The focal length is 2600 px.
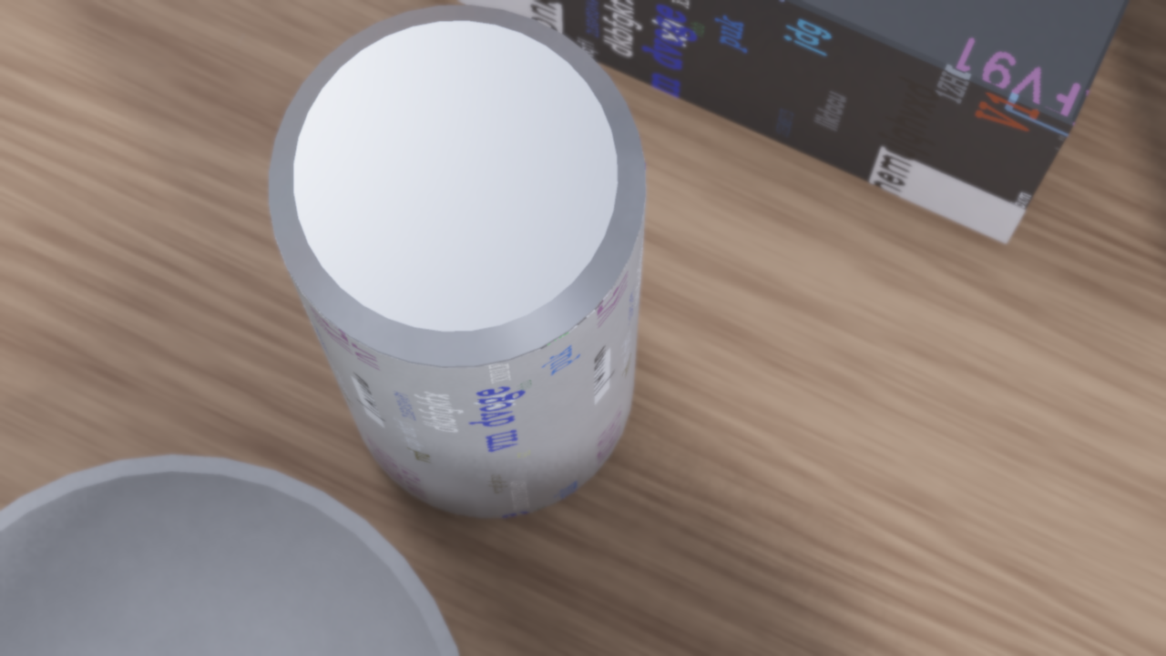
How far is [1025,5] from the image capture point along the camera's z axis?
1.412 feet

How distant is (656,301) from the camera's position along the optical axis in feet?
1.622

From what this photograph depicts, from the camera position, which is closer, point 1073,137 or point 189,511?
point 189,511

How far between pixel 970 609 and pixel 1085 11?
11.6 centimetres

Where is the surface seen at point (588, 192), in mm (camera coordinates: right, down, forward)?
(1, -19, 360)

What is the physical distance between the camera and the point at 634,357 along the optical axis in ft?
1.479

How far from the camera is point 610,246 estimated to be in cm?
35.9

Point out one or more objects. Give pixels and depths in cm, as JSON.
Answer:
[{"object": "can", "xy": [468, 251], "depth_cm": 35.8}]

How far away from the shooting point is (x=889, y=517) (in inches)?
19.06

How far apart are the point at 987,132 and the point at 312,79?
0.439 feet

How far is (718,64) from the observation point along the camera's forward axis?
47.5 cm

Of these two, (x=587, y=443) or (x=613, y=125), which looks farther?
(x=587, y=443)

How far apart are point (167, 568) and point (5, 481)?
0.037 metres

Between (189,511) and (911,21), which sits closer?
(911,21)

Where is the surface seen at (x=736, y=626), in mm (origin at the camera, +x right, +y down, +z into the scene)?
(28, 55, 479)

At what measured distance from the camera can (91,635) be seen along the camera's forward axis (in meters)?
0.475

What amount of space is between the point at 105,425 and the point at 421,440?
0.319ft

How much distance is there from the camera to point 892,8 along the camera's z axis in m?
0.430
